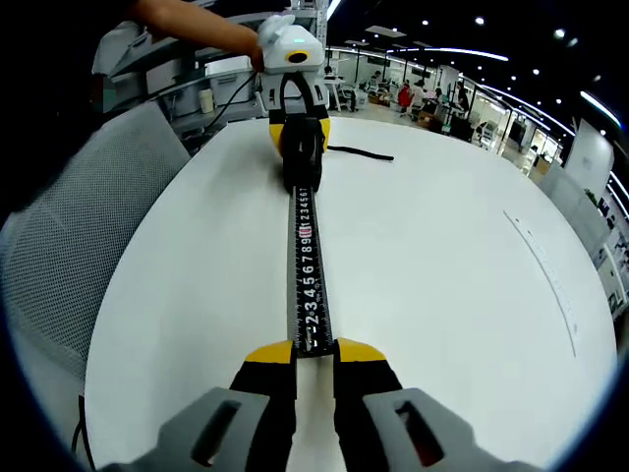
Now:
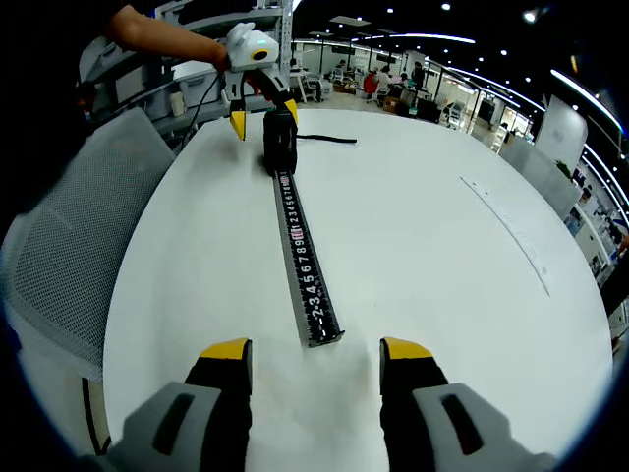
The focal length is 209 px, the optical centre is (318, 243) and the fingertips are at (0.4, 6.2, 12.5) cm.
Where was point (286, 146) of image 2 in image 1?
[309, 155]
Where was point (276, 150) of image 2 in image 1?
[296, 160]
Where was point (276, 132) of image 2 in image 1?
[297, 139]
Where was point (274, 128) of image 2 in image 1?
[295, 134]
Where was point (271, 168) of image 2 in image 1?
[289, 180]
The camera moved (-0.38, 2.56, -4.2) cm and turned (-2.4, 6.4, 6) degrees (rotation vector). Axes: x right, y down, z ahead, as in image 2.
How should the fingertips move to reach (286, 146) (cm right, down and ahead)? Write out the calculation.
In image 1: (309, 155)
Lens distortion: too large to triangulate
Estimated depth ≈ 25.4 cm
Right of the camera ≈ -4.2 cm
Down from the camera ≈ -13.0 cm
Offset = (right, down, depth) − fingertips = (-4.2, -13.0, 25.4) − (0.4, 6.2, 12.5) = (-4.6, -19.2, 12.9) cm
Is that point where the fingertips would close? no
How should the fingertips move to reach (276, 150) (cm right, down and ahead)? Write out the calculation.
In image 1: (296, 160)
Lens distortion: too large to triangulate
Estimated depth ≈ 25.8 cm
Right of the camera ≈ -5.6 cm
Down from the camera ≈ -12.5 cm
Offset = (right, down, depth) − fingertips = (-5.6, -12.5, 25.8) − (0.4, 6.2, 12.5) = (-6.0, -18.7, 13.3) cm
Is that point where the fingertips would close? no
